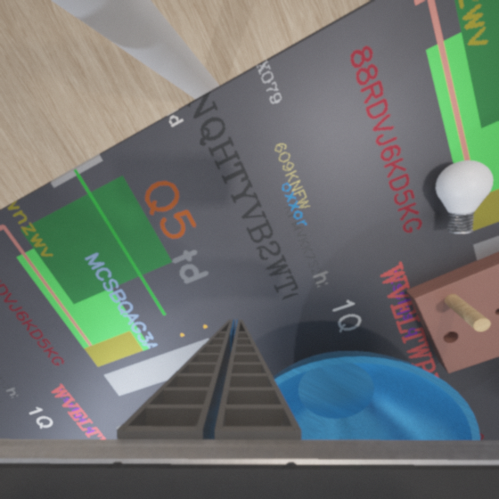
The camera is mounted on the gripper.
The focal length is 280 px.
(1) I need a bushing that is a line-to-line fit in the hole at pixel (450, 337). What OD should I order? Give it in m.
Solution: 0.011 m
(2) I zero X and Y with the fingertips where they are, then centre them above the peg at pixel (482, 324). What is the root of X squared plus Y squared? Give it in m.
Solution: 0.151 m
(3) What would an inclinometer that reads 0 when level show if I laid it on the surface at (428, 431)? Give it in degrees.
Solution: 51°
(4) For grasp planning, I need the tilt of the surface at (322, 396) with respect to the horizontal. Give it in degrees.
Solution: 0°
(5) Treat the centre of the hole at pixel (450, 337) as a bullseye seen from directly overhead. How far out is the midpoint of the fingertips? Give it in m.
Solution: 0.162 m
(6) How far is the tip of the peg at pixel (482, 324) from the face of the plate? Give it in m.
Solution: 0.032 m
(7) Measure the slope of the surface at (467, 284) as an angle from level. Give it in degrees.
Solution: 0°
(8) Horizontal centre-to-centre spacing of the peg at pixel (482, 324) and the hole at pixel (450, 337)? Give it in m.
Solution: 0.033 m
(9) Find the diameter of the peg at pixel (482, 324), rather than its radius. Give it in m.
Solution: 0.010 m
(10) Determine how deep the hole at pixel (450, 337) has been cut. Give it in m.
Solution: 0.009 m
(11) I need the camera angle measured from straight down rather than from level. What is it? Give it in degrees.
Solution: 20°
